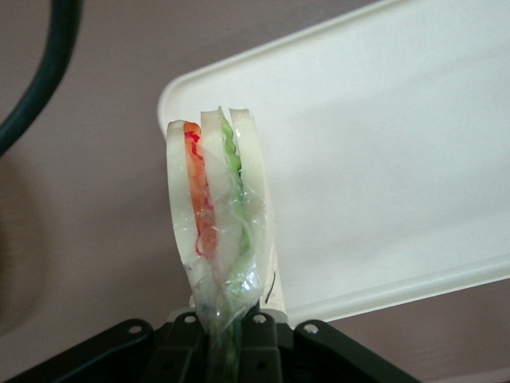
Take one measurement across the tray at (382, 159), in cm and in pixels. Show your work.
Real size ≈ 27.2 cm
Opposite edges: (325, 22), (392, 304)
Size in the image = √((392 - 325)² + (304 - 22)²) = 290 px
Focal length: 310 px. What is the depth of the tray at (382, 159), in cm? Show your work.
Distance = focal length · real size / size in the image = 310 · 27.2 / 290 = 29.1 cm
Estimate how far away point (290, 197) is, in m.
0.289
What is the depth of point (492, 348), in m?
0.325
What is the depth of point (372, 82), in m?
0.258
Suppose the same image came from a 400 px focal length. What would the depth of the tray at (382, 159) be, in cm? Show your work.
Distance = focal length · real size / size in the image = 400 · 27.2 / 290 = 37.5 cm
